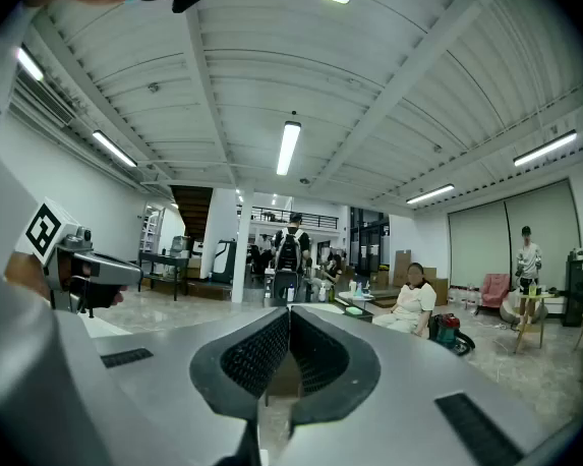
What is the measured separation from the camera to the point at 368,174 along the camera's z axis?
2.878 metres

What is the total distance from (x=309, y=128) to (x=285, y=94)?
0.621 meters

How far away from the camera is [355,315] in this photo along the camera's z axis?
3.357 ft

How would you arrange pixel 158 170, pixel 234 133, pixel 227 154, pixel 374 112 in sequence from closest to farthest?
1. pixel 374 112
2. pixel 234 133
3. pixel 227 154
4. pixel 158 170

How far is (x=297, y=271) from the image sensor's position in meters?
1.925

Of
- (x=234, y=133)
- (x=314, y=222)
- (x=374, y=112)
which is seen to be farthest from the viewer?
(x=314, y=222)

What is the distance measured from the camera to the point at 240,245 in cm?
331.5

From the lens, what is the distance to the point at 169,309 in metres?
2.088

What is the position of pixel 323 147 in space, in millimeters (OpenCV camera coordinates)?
(508, -1383, 2268)

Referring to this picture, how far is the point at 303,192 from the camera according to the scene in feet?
12.304

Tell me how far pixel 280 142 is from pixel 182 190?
10.916 feet

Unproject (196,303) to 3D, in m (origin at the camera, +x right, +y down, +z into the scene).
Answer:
(-1.908, 1.432, 2.666)

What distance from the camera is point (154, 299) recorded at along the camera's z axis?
89.99 inches

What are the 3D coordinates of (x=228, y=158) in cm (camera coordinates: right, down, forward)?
(-115.9, -137.9, 255.7)

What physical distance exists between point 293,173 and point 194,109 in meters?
2.118

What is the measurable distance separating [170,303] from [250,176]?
126.25 inches

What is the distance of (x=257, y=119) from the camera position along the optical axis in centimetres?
177.0

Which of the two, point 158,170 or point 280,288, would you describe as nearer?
point 280,288

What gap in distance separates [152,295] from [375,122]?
476.0 cm

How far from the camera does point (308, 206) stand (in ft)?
18.475

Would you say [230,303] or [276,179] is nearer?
[230,303]

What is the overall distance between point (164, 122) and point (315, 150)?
2.457m

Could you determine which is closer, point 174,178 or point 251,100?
point 251,100
